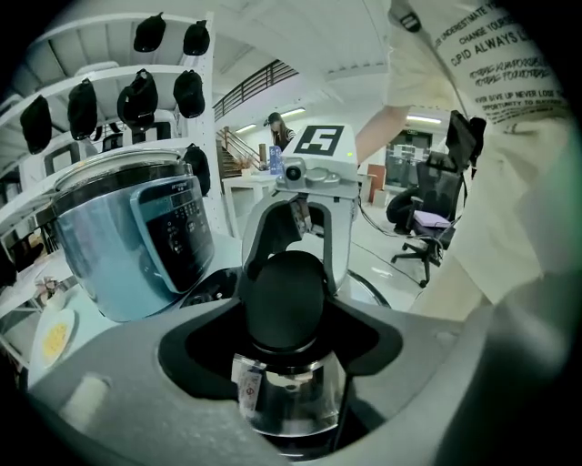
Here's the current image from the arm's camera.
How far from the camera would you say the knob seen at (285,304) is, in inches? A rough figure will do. Roughly 4 in.
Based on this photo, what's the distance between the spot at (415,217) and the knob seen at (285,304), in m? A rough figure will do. Roughly 1.46 m.
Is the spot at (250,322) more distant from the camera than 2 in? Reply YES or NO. YES.
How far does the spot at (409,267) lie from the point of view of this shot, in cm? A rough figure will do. Roughly 111 cm.
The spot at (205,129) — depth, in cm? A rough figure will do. Roughly 58 cm.
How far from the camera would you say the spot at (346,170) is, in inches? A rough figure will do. Roughly 5 in.
